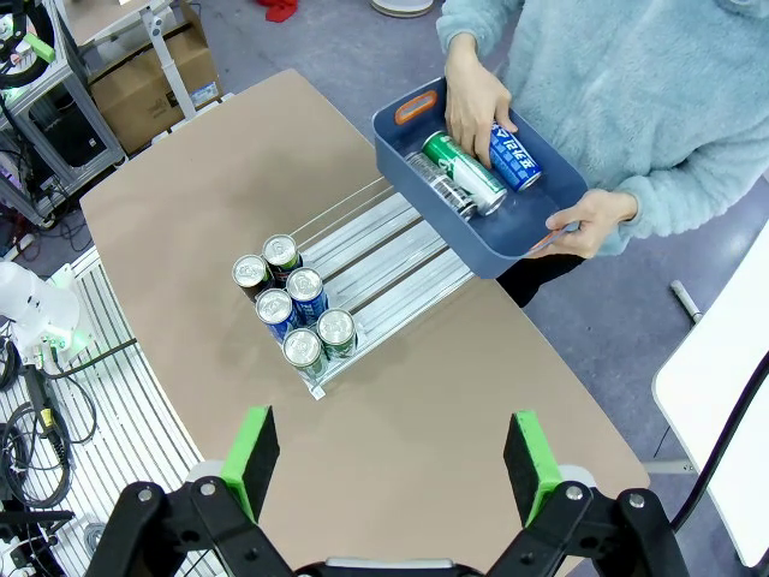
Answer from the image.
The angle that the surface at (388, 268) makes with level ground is 1 degree.
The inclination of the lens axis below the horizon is 69 degrees.
